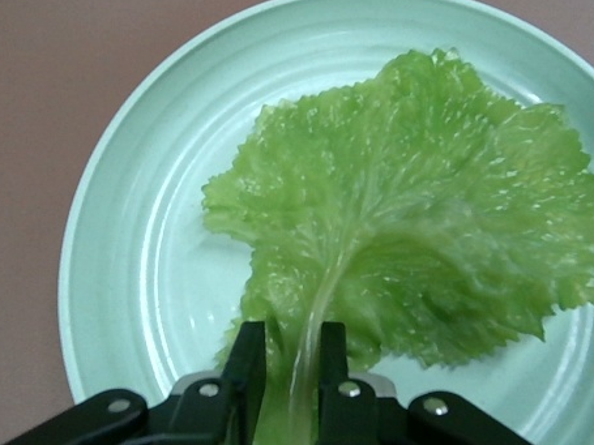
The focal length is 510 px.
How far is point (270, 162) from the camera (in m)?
0.178
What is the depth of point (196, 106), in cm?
18.8
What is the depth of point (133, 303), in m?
0.163
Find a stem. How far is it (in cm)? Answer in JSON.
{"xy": [291, 409], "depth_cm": 13.8}
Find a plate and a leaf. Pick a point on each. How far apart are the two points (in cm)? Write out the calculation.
Plate: at (136, 227), depth ≈ 17.2 cm
Leaf: at (424, 214), depth ≈ 15.8 cm
Difference across the image ≈ 9.5 cm
Depth difference = 17.2 - 15.8 = 1.4 cm
Straight-line distance = √(difference across the image² + depth difference²) = √(9.5² + 1.4²) = 9.6 cm
